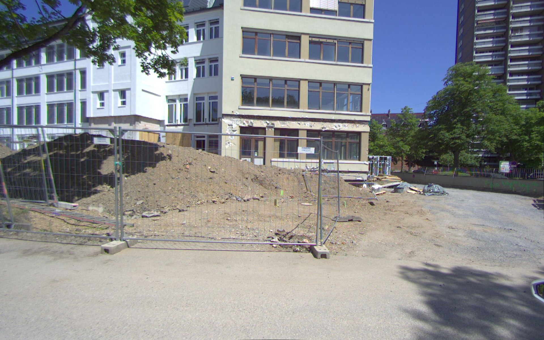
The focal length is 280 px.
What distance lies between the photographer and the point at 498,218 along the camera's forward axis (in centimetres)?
933

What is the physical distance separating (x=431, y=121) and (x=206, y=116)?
26621mm

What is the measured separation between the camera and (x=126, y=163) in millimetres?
10272

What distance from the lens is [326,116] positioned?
978 inches

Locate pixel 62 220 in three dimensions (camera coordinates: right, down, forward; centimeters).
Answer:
(-479, 106, 632)

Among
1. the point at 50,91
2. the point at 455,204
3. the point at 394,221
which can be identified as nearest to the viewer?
the point at 394,221

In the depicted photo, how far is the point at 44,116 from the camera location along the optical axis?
3882 cm

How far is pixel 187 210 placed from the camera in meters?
8.22

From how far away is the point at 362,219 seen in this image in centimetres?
831

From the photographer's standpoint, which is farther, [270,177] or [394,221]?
[270,177]

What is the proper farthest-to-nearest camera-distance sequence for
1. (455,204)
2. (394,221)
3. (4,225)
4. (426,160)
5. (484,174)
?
(426,160)
(484,174)
(455,204)
(394,221)
(4,225)

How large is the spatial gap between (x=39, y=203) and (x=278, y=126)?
18.8m

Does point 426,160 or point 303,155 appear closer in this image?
point 303,155

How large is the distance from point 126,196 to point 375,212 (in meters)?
8.10

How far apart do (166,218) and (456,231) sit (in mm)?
7499

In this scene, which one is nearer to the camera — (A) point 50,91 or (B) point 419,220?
(B) point 419,220

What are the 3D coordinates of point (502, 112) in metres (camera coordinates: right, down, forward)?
(23.81, -6.00, 29.11)

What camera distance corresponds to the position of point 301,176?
559 inches

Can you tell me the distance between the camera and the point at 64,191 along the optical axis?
8686 mm

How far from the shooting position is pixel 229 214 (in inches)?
320

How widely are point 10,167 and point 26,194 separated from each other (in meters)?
2.04

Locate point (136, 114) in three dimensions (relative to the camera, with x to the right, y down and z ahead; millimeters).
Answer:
(-14482, -5788, 29464)

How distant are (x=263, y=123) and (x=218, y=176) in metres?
13.0
